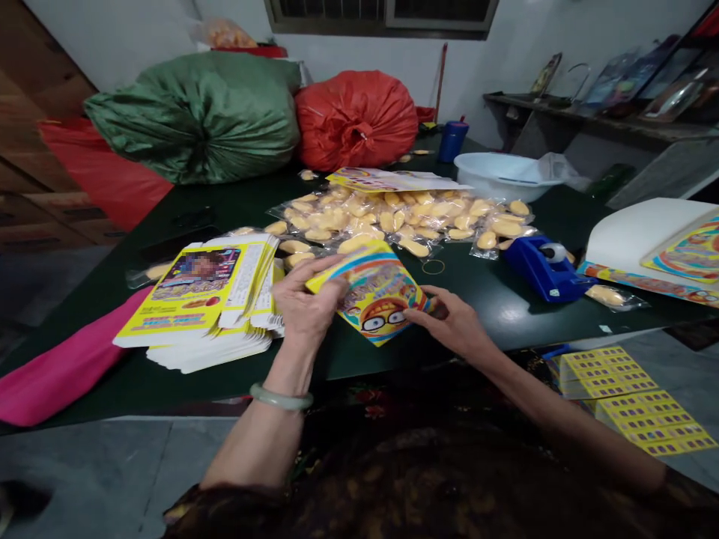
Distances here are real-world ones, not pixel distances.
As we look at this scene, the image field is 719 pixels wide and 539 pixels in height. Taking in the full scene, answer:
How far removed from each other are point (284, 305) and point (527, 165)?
0.837 meters

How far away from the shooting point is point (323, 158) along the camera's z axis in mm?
710

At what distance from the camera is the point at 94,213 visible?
1567 mm

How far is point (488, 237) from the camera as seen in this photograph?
1.627ft

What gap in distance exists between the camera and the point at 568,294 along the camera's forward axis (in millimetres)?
360

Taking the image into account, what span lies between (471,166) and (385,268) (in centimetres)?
57.5

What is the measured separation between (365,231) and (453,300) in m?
0.281

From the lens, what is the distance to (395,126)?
668 millimetres

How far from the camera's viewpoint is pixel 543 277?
0.377m

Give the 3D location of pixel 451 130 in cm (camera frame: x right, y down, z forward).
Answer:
(31.5, -63.5, 78.3)

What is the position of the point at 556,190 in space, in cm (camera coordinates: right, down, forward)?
(87.4, -46.3, 97.8)

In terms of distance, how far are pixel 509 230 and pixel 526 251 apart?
0.315ft

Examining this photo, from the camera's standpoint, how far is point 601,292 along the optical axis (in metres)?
0.376

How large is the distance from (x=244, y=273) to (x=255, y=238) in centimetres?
10.1

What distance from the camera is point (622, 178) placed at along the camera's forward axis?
1.498 metres

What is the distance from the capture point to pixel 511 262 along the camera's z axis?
45.1 cm

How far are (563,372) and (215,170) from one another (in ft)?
4.326

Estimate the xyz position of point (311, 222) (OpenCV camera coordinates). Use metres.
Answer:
(-0.100, -0.133, 0.508)
